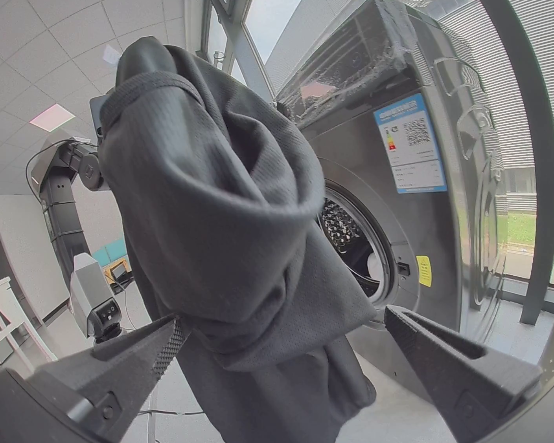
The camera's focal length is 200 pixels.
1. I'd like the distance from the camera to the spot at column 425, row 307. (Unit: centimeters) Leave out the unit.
27.1
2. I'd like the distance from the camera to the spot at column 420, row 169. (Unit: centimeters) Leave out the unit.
19.5
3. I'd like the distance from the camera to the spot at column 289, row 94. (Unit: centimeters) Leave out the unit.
34.3
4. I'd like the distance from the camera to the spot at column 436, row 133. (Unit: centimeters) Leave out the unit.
16.1
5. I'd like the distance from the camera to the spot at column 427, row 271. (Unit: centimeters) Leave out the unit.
24.3
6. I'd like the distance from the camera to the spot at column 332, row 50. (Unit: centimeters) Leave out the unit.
21.2
